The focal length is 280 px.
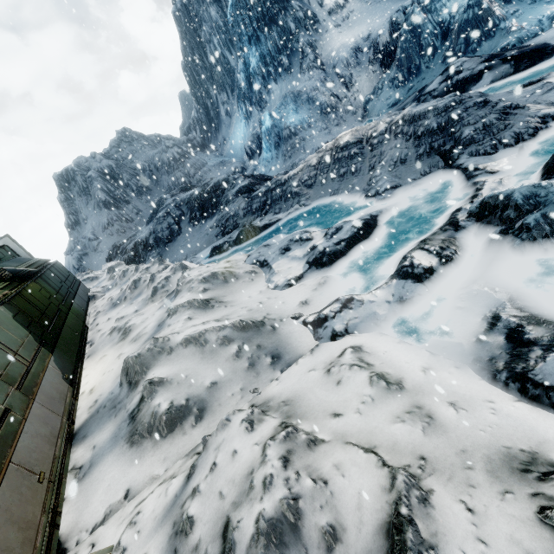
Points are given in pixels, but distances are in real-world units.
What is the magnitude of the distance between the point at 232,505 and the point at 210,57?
48.0m

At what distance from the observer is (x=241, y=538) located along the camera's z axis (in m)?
2.57

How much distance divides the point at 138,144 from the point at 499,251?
41.6m

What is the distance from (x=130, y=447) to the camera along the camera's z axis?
485 cm

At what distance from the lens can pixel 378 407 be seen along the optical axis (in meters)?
3.56

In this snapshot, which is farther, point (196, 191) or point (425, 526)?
point (196, 191)

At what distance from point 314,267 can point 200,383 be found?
434 cm

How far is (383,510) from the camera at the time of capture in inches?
94.4

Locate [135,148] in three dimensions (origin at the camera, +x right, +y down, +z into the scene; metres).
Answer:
(-18.28, -16.60, 35.78)

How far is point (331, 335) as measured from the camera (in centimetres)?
552

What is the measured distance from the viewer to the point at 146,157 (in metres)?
35.2

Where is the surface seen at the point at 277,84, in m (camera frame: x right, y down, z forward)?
(0.05, -20.13, 28.95)

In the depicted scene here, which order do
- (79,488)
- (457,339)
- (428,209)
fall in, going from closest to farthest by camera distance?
(457,339) < (79,488) < (428,209)

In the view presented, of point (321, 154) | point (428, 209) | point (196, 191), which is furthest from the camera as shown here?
point (196, 191)

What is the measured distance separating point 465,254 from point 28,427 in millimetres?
9095

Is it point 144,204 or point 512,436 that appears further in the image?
point 144,204

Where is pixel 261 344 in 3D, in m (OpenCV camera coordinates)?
(-0.33, 1.44, 5.95)

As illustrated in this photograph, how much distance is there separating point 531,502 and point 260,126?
2797 centimetres

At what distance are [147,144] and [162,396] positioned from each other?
3977cm

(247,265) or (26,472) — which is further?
(247,265)

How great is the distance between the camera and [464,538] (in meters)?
2.10

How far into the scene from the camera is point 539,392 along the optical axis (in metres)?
3.16

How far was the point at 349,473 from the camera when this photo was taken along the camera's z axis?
279 cm
